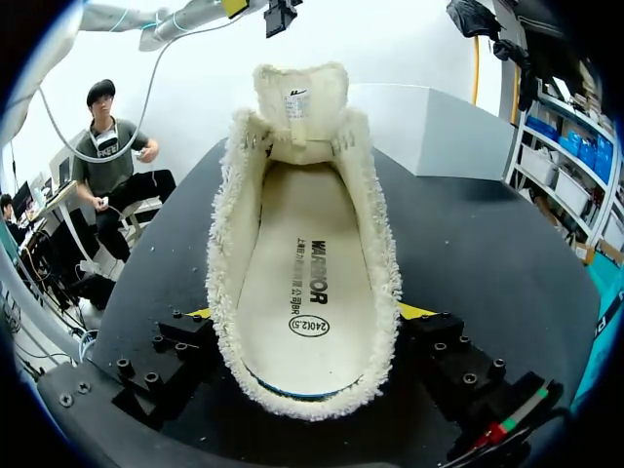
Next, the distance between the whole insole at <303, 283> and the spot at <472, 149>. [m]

0.371 m

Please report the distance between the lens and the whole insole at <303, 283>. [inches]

4.0 in

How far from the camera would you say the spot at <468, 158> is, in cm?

27.4 cm

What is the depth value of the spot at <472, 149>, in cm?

26.3 cm

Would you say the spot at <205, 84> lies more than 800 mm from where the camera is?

yes

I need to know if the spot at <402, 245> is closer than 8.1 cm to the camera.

no

